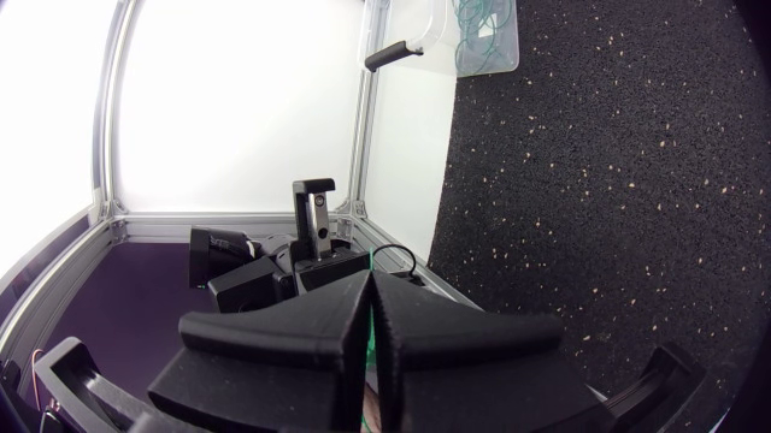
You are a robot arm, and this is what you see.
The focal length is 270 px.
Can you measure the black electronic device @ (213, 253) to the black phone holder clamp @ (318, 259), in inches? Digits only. 4.1
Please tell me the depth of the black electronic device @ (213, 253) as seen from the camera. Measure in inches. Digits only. 7.7
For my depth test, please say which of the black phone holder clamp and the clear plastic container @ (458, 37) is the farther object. clear plastic container
